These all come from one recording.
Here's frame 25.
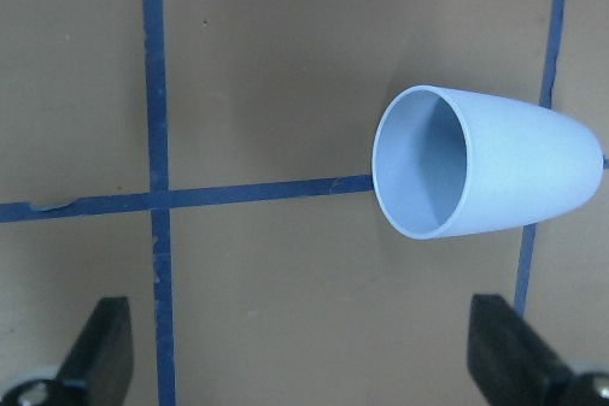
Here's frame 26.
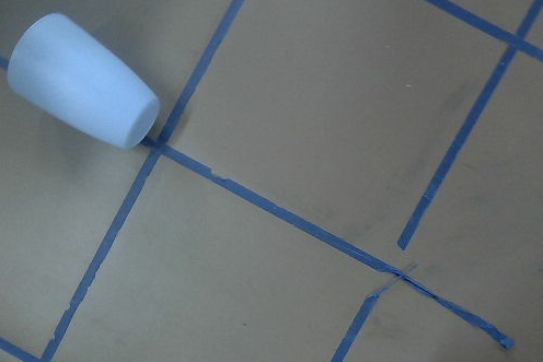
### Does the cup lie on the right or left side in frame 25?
Right.

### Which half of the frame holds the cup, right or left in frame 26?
Left.

